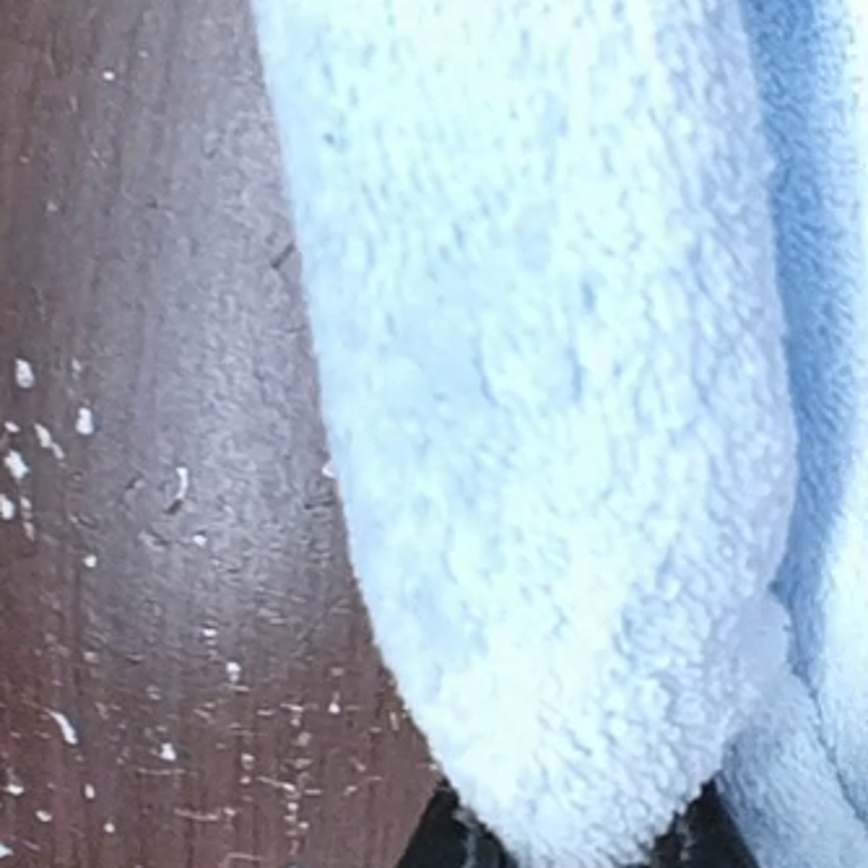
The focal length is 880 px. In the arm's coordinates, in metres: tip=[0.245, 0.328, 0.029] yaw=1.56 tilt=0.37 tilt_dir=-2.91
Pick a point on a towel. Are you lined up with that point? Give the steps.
Towel: pixel (838, 211)
Where the gripper would land: (577, 781)
Offset right in the picture ≈ 0.028 m
Offset up in the picture ≈ 0.064 m
Picture right, in the arm's axes = (cos(yaw), sin(yaw)) = (cos(1.56), sin(1.56)) = (0.011, 1.000)
Picture up, in the arm's axes = (-sin(yaw), cos(yaw)) = (-1.000, 0.011)
Move = offset right × picture right + offset up × picture up = 0.028 × (0.011, 1.000) + 0.064 × (-1.000, 0.011) = (-0.064, 0.029) m
New position = tip + move = (0.245, 0.328) + (-0.064, 0.029) = (0.181, 0.357) m
Length of the move = √((-0.064)² + 0.029²) = 0.070 m
Lined up (within 0.02 m)? 0.070 ≥ 0.02, so no
